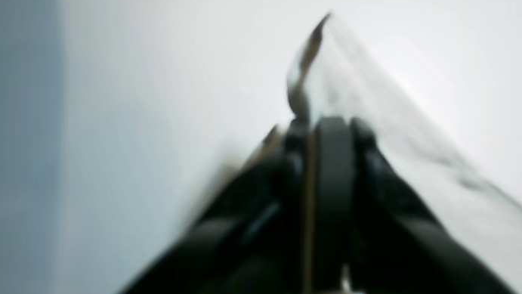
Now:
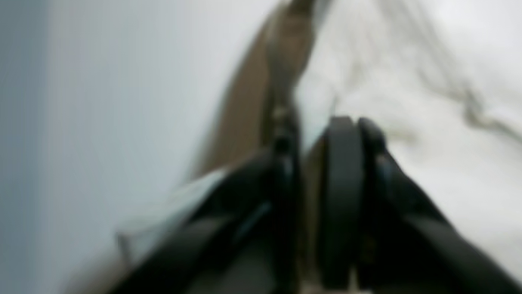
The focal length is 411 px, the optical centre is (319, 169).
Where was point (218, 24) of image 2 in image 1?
[205, 143]
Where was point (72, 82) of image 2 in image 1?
[83, 204]
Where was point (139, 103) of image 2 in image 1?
[140, 217]
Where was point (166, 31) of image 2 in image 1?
[162, 153]
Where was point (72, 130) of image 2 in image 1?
[83, 246]
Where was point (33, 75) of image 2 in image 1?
[50, 201]
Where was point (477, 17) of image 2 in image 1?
[427, 114]
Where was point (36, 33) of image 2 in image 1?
[53, 166]
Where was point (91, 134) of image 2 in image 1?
[99, 248]
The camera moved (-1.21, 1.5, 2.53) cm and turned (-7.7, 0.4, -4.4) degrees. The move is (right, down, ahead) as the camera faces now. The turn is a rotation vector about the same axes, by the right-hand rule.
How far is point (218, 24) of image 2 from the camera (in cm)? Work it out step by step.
Match in image 1: (205, 143)
Lens distortion: small
With the camera's turn undone = (205, 143) rotated by (7.7, -0.4, 4.4) degrees = (204, 78)
Shift in y = 78 - 24 = 54 px
Pixels from centre = 78 - 169 = -91 px
Depth = (focal length × move down - pixels from centre × move ahead) / shift = (411 × 1.5 - (-91) × 2.53) / 54 = (616.5 - (-230.23)) / 54 = 846.73 / 54 = 15.7 cm
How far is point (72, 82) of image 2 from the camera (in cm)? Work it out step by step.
Match in image 1: (83, 204)
Lens distortion: small
With the camera's turn undone = (83, 204) rotated by (7.7, -0.4, 4.4) degrees = (79, 130)
Shift in y = 130 - 82 = 48 px
Pixels from centre = 130 - 169 = -39 px
Depth = (focal length × move down - pixels from centre × move ahead) / shift = (411 × 1.5 - (-39) × 2.53) / 48 = (616.5 - (-98.67)) / 48 = 715.17 / 48 = 14.9 cm
